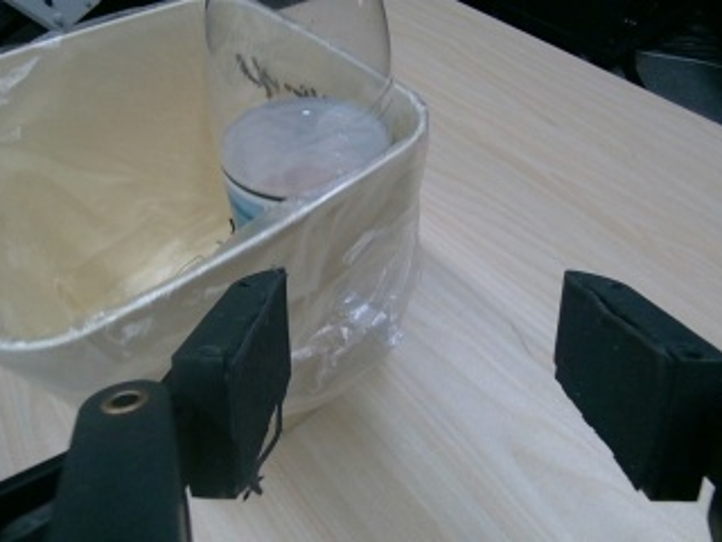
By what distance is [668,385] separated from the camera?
0.219 ft

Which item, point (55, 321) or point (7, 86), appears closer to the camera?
point (7, 86)

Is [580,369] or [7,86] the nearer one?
[580,369]

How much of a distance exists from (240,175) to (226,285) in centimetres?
5.3

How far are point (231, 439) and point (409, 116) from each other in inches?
5.56

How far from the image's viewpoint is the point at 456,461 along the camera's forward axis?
0.238 metres

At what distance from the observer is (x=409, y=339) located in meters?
0.282

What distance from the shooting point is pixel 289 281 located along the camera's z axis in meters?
0.154

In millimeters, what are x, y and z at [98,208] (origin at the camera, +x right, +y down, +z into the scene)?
(-139, -33, 265)

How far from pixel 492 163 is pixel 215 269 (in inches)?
11.79

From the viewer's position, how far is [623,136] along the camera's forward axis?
401mm

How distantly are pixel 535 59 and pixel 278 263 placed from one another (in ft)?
1.455

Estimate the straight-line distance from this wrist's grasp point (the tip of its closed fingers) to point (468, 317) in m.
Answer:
0.187

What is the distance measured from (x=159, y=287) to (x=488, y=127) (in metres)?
0.349

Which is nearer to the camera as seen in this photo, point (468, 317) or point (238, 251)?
point (238, 251)

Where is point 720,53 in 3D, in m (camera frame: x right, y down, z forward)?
(1.301, -0.788, 1.706)

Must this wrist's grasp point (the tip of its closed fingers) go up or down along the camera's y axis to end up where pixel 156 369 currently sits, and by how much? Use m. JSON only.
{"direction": "down", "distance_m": 0.018}

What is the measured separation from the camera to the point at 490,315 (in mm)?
292

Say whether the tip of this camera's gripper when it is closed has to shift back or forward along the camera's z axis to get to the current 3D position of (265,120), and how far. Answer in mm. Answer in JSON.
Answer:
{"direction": "forward", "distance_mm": 54}

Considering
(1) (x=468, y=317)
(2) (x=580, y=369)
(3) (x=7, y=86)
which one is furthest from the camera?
(1) (x=468, y=317)

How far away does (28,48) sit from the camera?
21.0 centimetres

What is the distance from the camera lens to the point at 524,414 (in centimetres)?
25.2

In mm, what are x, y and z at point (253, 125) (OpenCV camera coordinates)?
(-36, -49, 166)

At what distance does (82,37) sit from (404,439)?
23.8 centimetres

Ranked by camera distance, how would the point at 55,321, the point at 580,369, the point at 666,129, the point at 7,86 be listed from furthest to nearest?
the point at 666,129, the point at 55,321, the point at 7,86, the point at 580,369

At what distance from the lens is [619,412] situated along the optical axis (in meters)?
0.078

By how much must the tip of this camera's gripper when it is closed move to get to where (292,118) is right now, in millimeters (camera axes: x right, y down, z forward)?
(-36, -57, 53)
